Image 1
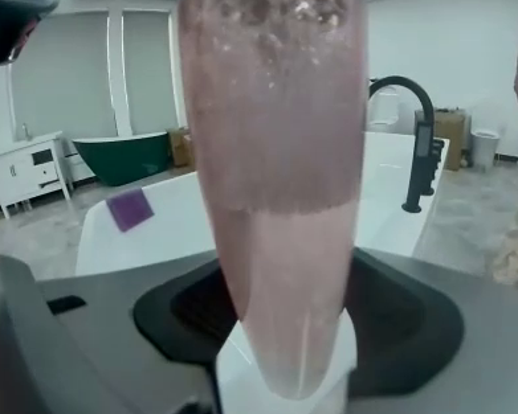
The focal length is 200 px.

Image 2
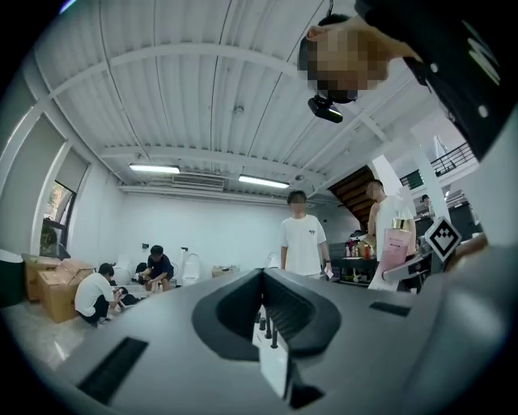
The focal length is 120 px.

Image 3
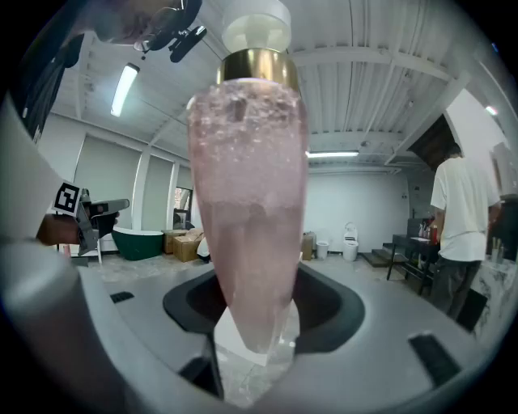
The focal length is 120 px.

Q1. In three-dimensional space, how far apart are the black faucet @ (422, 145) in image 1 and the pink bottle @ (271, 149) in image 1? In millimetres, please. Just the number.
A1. 368

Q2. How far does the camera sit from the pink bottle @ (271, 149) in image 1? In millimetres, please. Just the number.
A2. 74

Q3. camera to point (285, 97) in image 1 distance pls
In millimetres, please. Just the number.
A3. 66

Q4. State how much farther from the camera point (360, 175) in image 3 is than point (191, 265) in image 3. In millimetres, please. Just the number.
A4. 912

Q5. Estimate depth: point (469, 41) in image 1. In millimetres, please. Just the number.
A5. 1052

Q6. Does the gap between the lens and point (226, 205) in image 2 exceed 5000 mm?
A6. No.

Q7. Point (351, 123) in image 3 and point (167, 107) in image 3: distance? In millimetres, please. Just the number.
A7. 3283

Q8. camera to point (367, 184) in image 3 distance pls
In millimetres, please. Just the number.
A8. 2951

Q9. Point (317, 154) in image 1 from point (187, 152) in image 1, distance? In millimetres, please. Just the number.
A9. 2733

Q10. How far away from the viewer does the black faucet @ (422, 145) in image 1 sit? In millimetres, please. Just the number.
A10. 282

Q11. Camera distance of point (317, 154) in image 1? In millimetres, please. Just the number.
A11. 73

